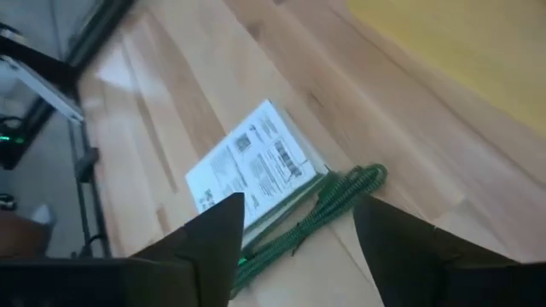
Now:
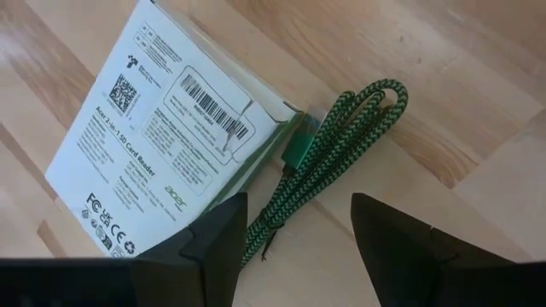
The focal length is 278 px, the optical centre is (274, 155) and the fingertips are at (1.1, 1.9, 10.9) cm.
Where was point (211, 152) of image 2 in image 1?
[280, 180]
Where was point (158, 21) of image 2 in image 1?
[271, 112]
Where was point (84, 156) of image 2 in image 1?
[212, 169]
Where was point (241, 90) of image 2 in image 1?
[303, 154]
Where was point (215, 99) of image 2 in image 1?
[289, 155]
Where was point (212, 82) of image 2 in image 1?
[290, 147]
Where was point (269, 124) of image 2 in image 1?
[313, 173]
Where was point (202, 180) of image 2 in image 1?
[272, 194]
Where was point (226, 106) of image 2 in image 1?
[293, 159]
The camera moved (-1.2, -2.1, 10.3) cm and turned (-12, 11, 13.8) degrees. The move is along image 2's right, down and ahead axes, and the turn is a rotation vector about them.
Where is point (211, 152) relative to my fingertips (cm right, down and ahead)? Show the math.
Match in image 1: (280, 180)
Lens distortion: small
Without the rotation = (280, 180) rotated by (12, -11, -13.8) degrees = (225, 126)
Disparity in y = 126 − 152 = -26 px
Pixels from centre = 126 − 155 = -29 px
Depth = (focal length × move down − pixels from centre × move ahead) / disparity = (278 × (-2.1) − (-29) × 10.3) / (-26) = (-583.8 − (-298.7)) / (-26) = -285.1 / (-26) = 11.0 cm
Right of the camera = (x − centre x) × depth / focal length = (211 − 274) × 11.0 / 278 = -2.5 cm
Down from the camera = (y − centre y) × depth / focal length = (152 − 155) × 11.0 / 278 = -0.1 cm
Offset = (right, down, depth) − fingertips = (-2.5, -0.1, 11.0) − (1.1, 1.9, 10.9) = (-3.6, -2.0, 0.1) cm
Would the fingertips close on that exact spot? no
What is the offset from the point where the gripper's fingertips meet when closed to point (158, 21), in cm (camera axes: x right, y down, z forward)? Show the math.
Match in image 1: (271, 112)
Lens distortion: small
Without the rotation = (271, 112) rotated by (12, -11, -13.8) degrees = (197, 57)
Disparity in x = 197 − 158 = 39 px
Pixels from centre = 197 − 274 = -77 px
Depth = (focal length × move right − pixels from centre × move ahead) / disparity = (278 × (-1.2) − (-77) × 10.3) / 39 = (-333.6 − (-793.1)) / 39 = 459.5 / 39 = 11.8 cm
Right of the camera = (x − centre x) × depth / focal length = (158 − 274) × 11.8 / 278 = -4.9 cm
Down from the camera = (y − centre y) × depth / focal length = (21 − 155) × 11.8 / 278 = -5.7 cm
Offset = (right, down, depth) − fingertips = (-4.9, -5.7, 11.8) − (1.1, 1.9, 10.9) = (-6.0, -7.6, 0.9) cm
Would the fingertips close on that exact spot? no
